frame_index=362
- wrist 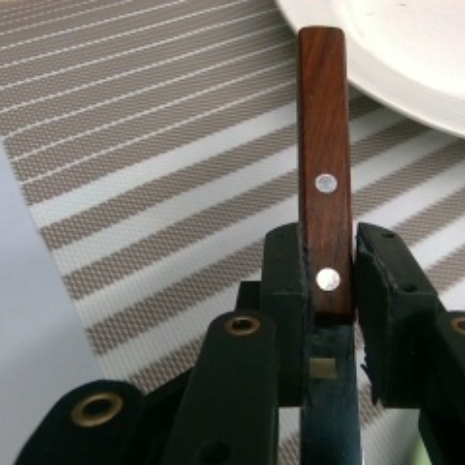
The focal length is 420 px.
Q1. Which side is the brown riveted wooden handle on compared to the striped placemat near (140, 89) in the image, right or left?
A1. right

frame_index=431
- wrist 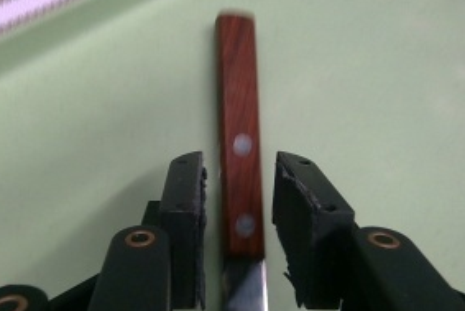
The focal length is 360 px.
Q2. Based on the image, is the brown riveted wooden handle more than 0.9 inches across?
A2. no

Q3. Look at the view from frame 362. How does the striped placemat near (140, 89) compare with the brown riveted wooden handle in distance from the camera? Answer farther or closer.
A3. farther

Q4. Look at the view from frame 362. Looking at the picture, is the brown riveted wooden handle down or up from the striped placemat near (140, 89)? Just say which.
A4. down

